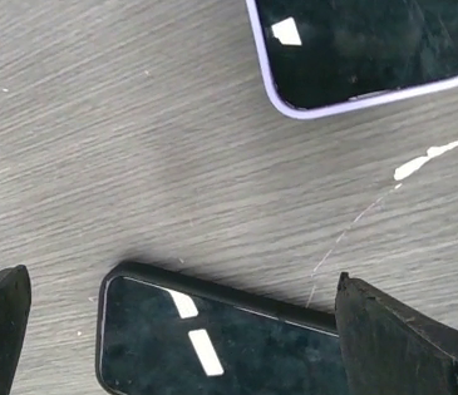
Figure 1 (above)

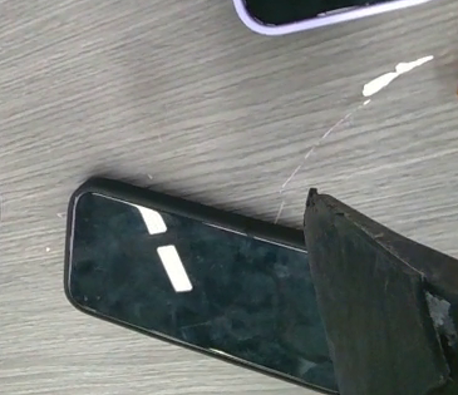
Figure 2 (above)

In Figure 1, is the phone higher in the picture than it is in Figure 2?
No.

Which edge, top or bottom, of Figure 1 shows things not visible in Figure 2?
Top.

